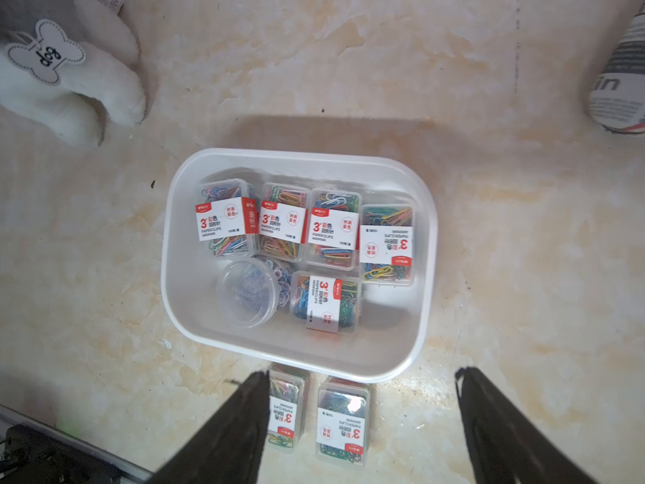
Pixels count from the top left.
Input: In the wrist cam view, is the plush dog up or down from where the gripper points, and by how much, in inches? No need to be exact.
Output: up: 4 in
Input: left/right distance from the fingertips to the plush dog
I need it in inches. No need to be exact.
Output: left: 11 in
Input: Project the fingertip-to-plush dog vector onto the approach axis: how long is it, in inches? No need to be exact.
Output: ~11 in
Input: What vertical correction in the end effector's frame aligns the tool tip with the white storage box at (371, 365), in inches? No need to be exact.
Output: down: 4 in
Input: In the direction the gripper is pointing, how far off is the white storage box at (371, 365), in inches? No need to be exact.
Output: ~4 in
